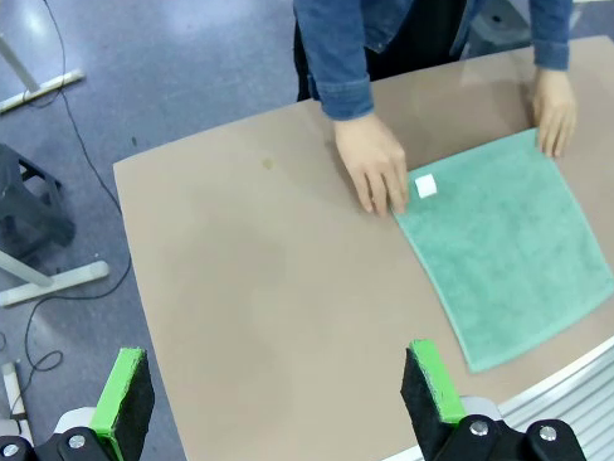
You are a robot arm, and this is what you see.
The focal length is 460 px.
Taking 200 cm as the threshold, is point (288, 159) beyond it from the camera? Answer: no
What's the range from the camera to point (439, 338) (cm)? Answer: 66.1 cm
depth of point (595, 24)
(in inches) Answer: 84.8 in
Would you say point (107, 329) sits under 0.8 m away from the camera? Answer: no
